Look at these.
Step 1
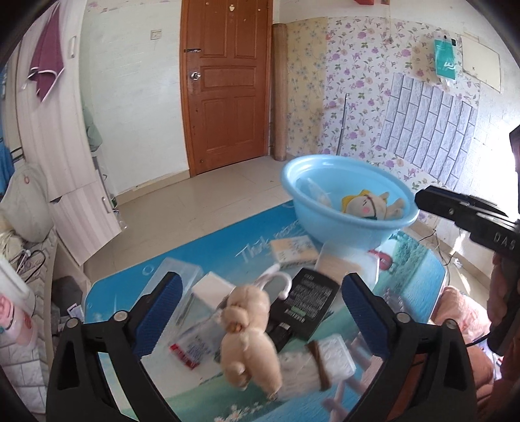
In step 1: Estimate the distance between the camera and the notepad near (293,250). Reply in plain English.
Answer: Somewhere near 0.282 meters.
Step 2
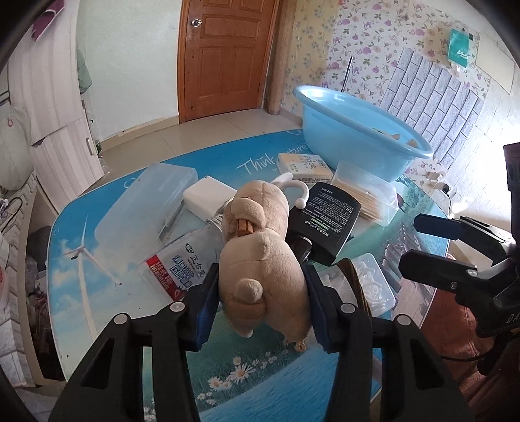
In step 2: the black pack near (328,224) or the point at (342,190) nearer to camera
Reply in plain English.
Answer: The black pack near (328,224).
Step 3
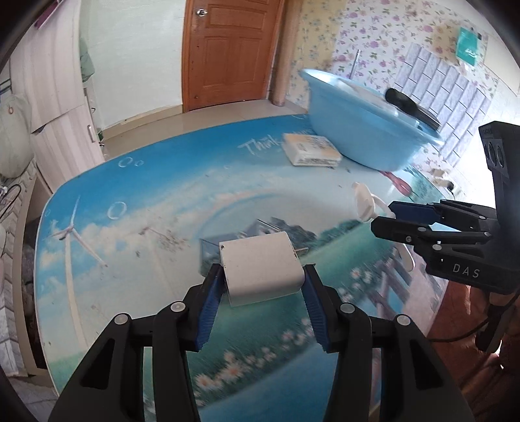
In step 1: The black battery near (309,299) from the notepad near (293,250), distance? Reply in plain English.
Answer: My estimate is 0.083 meters.
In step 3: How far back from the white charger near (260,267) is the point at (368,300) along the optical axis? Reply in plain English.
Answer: It's 0.022 meters farther away.
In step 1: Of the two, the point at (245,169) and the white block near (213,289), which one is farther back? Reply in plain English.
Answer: The point at (245,169), I'd say.
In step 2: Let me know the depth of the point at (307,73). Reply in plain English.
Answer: The point at (307,73) sits about 1.370 meters away.
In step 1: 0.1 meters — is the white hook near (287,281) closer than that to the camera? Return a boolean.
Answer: false
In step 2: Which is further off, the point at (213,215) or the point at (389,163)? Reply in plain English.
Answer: That's the point at (389,163).
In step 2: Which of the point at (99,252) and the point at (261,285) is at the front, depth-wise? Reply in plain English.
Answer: Closer: the point at (261,285)
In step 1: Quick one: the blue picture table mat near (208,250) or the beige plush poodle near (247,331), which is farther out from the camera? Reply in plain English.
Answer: The blue picture table mat, I'd say.
